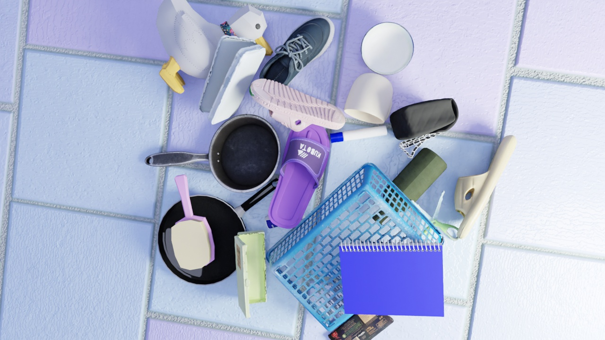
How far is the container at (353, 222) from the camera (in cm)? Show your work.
Edge pixels: (296, 299), (407, 198)
Actual size ~ 34.2 cm
Size in pixels = sqrt((407 - 296)**2 + (299 - 198)**2) = 150 px
Focal length ~ 430 px
Distance = focal length * actual size / size in pixels = 430 * 34.2 / 150 = 98.0 cm
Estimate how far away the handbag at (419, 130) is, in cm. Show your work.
Edge pixels: (399, 147), (456, 102)
Actual size ~ 15.9 cm
Size in pixels = sqrt((456 - 399)**2 + (147 - 102)**2) = 73 px
Distance = focal length * actual size / size in pixels = 430 * 15.9 / 73 = 93.7 cm
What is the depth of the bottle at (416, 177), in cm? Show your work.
Edge pixels: (438, 155), (402, 193)
Actual size ~ 12.1 cm
Size in pixels = sqrt((438 - 402)**2 + (193 - 155)**2) = 52 px
Distance = focal length * actual size / size in pixels = 430 * 12.1 / 52 = 100.1 cm
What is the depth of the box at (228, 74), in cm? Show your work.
Edge pixels: (253, 41), (211, 124)
Actual size ~ 21.0 cm
Size in pixels = sqrt((253 - 211)**2 + (124 - 41)**2) = 93 px
Distance = focal length * actual size / size in pixels = 430 * 21.0 / 93 = 97.1 cm
